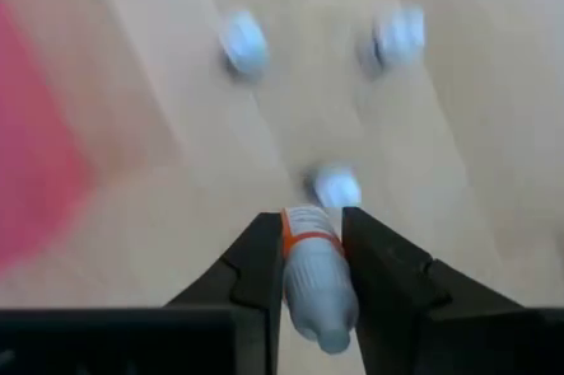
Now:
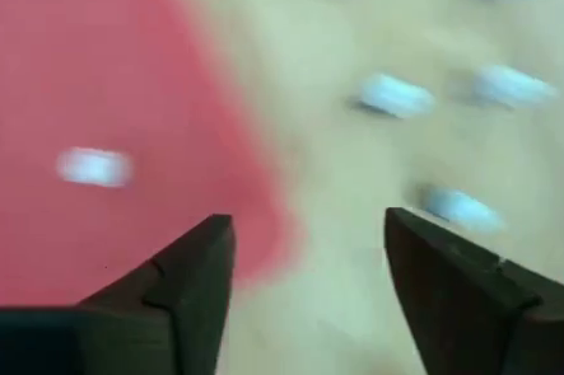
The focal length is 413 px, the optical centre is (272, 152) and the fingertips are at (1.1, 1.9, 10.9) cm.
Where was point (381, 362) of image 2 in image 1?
out of view
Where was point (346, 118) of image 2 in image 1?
[212, 85]
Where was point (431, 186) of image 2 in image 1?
[316, 172]
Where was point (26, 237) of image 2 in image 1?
out of view
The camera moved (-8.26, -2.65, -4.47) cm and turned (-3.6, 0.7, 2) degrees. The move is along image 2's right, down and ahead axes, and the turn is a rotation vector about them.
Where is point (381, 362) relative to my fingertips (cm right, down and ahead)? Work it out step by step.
Same point in image 1: out of view, so can't triangulate
Depth ≈ 27.3 cm
Right of the camera ≈ 7.3 cm
Down from the camera ≈ 14.0 cm
Offset = (right, down, depth) − fingertips = (7.3, 14.0, 27.3) − (1.1, 1.9, 10.9) = (6.2, 12.1, 16.4) cm
Would the fingertips close on that exact spot? no
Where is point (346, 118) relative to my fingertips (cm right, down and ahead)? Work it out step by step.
Same point in image 1: (212, 85)
Lens distortion: small
Corrected for the turn = (212, 85) rotated by (3.6, -0.7, -2) degrees = (203, 60)
Parallax in x = 203 − 346 = -143 px
Pixels from centre = 203 − 272 = -69 px
Depth = (focal length × move right − pixels from centre × move ahead) ÷ parallax = (413 × (-8.26) − (-69) × (-4.47)) ÷ (-143) = (-3411.38 − 308.43) ÷ (-143) = -3719.81 ÷ (-143) = 26.0 cm
Right of the camera = (x − centre x) × depth ÷ focal length = (346 − 272) × 26.0 ÷ 413 = 4.7 cm
Down from the camera = (y − centre y) × depth ÷ focal length = (118 − 152) × 26.0 ÷ 413 = -2.1 cm
Offset = (right, down, depth) − fingertips = (4.7, -2.1, 26.0) − (1.1, 1.9, 10.9) = (3.6, -4.0, 15.1) cm
Would the fingertips close on that exact spot? no
